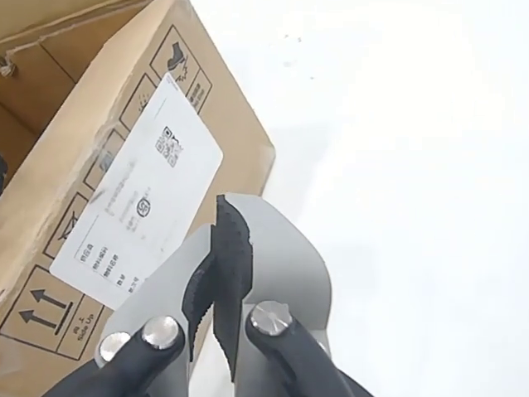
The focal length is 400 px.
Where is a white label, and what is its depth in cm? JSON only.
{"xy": [134, 223], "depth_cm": 21.9}
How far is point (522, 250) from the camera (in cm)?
22.3
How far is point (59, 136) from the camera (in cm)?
21.3
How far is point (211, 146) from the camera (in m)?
0.262
